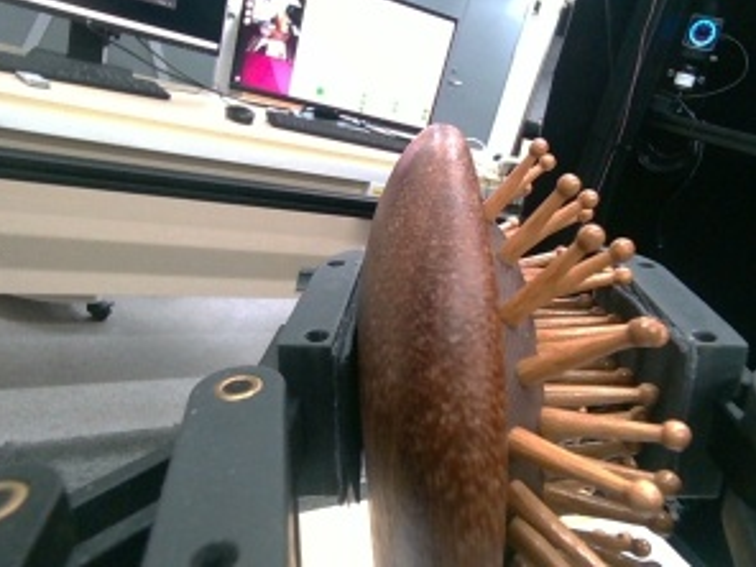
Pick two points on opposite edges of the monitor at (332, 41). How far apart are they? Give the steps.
Actual size ≈ 58.9 cm
Endpoints: (241, 20), (442, 68)
Size in the image = sqrt((442 - 241)^2 + (68 - 20)^2) = 207 px
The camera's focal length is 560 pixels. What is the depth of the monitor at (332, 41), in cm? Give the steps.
Distance = focal length * actual size / size in the image = 560 * 58.9 / 207 = 159.3 cm
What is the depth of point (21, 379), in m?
1.35
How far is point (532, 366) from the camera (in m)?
0.09
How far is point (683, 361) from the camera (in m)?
0.08
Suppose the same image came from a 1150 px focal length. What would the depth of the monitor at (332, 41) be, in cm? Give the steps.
Distance = focal length * actual size / size in the image = 1150 * 58.9 / 207 = 327.2 cm
